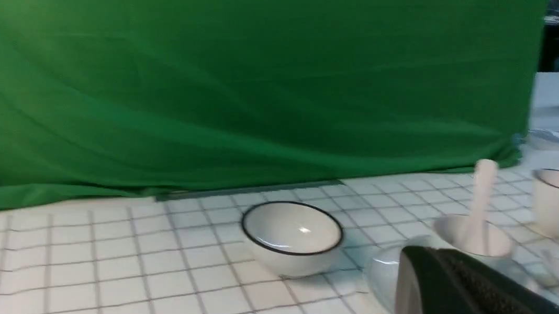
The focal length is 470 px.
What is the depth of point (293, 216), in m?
0.553
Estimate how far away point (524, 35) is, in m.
0.798
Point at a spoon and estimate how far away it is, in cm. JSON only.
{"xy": [554, 265], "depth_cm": 55.3}
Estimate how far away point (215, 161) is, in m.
0.682
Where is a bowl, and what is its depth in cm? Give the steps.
Position in the image: (293, 234)
Edges: (245, 239), (343, 239)
Apparent size = 343 - 245 = 98 px
Real size ≈ 10.3 cm
Distance = focal length * real size / apparent size = 470 * 10.3 / 98 = 49.4 cm
